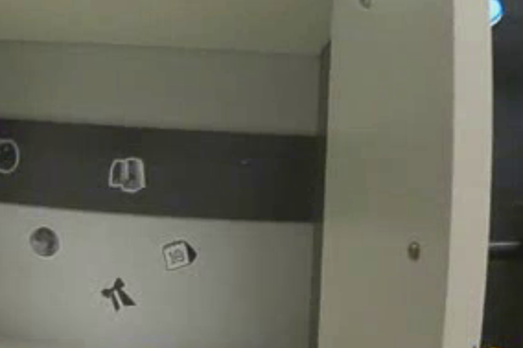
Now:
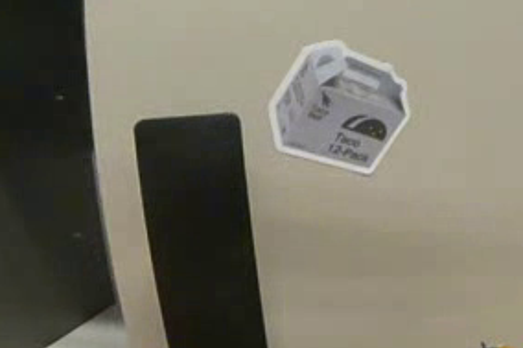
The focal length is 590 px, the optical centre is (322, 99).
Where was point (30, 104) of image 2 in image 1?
out of view
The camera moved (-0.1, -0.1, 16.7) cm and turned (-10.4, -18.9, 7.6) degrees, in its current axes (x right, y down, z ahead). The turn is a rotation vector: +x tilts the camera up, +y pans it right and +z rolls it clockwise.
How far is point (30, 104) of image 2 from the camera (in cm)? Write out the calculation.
In image 1: out of view, so can't triangulate
Estimated depth ≈ 52.2 cm
